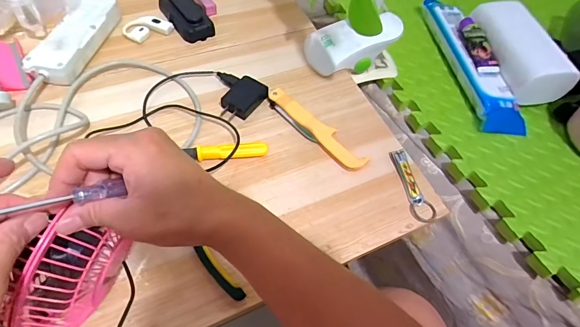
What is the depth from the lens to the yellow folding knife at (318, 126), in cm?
45.1
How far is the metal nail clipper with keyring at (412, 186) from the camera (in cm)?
42.6
